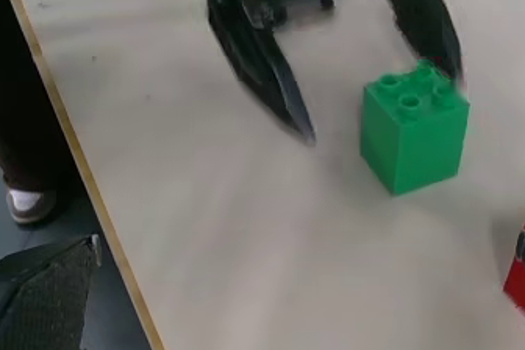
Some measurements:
If the green cube at (414, 116) were nudged toward the picture's centre line, which way would it travel, right or left? Left.
Scanning the photo from its left edge to its right, does the centre come after or before the green cube at (414, 116)? Before.
